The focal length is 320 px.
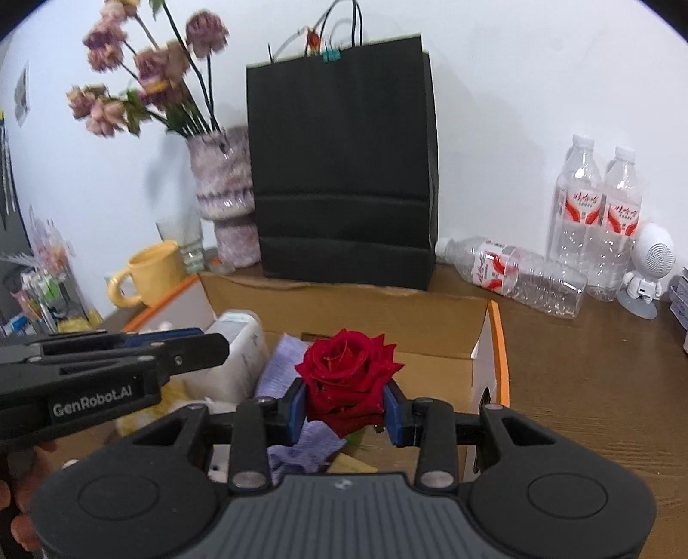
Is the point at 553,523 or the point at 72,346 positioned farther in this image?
the point at 72,346

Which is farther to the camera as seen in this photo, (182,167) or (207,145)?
(182,167)

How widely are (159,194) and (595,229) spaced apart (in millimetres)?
907

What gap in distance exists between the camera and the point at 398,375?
292mm

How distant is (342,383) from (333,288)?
0.18 metres

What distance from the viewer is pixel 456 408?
25.1 cm

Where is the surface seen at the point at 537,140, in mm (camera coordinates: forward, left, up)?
(342, -271, 237)

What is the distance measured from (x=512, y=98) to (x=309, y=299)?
1.266 ft

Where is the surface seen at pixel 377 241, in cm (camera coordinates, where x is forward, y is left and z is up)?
(40.3, -4.2, 8.9)

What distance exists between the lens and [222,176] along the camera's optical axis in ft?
1.44

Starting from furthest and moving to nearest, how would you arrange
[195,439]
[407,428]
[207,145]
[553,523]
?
[207,145]
[407,428]
[195,439]
[553,523]

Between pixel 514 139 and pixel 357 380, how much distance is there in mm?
420

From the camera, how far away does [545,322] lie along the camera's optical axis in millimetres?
338

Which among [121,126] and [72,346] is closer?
[72,346]

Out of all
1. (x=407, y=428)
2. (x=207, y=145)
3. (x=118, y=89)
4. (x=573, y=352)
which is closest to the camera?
(x=407, y=428)

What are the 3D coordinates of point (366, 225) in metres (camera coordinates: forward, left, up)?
(0.398, -0.027, 0.108)

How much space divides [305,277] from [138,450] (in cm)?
41.7

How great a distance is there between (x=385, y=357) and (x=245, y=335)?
15.4 cm

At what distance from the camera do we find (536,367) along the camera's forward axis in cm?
27.9

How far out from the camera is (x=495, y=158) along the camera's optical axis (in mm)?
384

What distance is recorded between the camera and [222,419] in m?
0.09

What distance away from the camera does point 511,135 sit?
355mm

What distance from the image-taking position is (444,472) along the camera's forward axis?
0.06 metres
